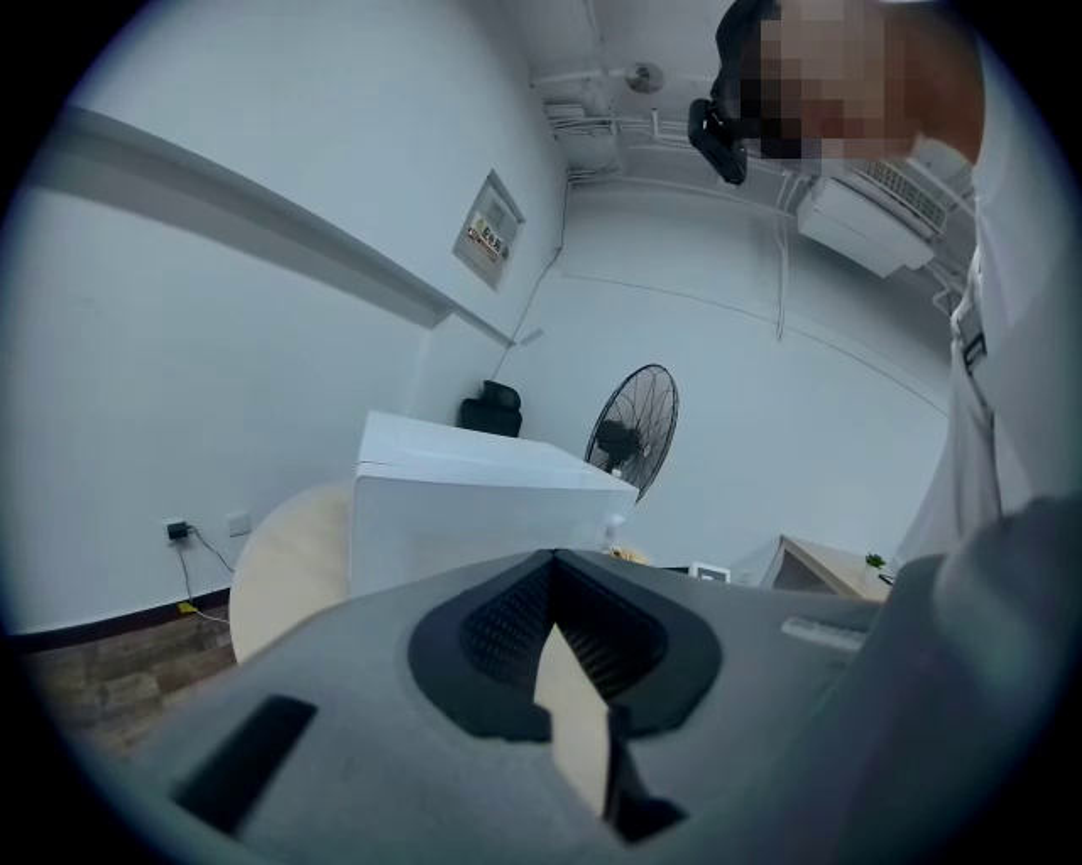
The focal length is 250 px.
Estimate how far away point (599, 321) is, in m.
1.71
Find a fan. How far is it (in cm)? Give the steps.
Location: (636, 424)
Endpoints: (603, 409), (670, 442)
Span in pixels = √((670 − 603)² + (442 − 409)²) = 75 px
Actual span ≈ 36.7 cm
Depth = focal length × actual span / span in pixels = 250 × 36.7 / 75 = 122.3 cm
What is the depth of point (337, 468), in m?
0.97
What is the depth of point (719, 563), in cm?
143.8
